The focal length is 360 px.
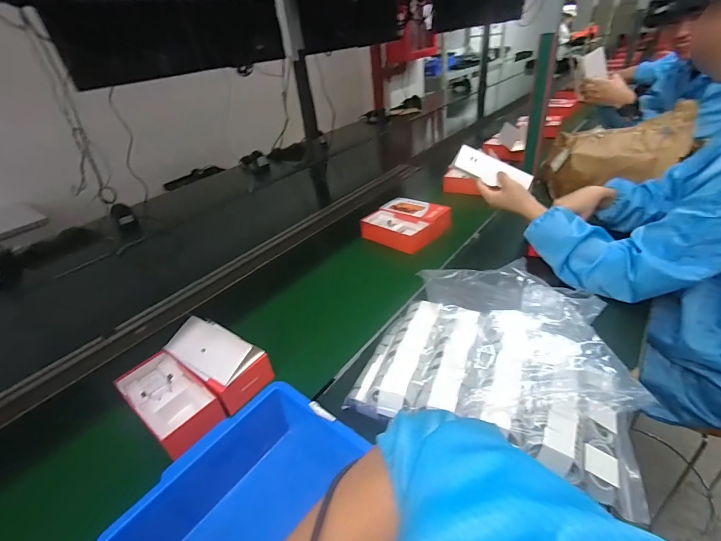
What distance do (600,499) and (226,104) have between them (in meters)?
1.412

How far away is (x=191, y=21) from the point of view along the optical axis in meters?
1.161

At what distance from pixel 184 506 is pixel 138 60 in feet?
3.967

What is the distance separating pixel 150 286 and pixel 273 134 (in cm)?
86.5

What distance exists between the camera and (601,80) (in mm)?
1262

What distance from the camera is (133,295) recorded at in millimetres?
1182

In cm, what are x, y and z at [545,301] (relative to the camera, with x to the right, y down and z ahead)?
(33.1, 5.5, 65.1)

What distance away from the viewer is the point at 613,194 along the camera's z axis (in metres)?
0.813

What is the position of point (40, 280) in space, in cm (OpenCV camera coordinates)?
(-92.3, 3.0, 104.9)

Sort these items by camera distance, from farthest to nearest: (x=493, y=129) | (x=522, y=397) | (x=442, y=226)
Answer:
(x=493, y=129) > (x=442, y=226) > (x=522, y=397)

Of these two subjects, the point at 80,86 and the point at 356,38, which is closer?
the point at 80,86

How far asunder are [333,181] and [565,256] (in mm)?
1373

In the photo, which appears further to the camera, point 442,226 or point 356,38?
point 356,38

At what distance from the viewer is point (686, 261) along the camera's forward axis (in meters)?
0.593

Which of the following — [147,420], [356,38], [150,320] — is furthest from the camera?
[356,38]

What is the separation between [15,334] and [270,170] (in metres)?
1.064

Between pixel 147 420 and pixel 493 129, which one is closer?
pixel 147 420

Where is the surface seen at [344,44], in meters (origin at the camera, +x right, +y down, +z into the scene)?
(-0.076, -1.059, 1.705)

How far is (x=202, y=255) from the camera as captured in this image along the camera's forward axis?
1.374m

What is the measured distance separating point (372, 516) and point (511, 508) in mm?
105

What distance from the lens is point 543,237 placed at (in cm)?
72.0

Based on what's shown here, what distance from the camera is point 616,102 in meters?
1.254

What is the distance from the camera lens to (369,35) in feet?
5.830
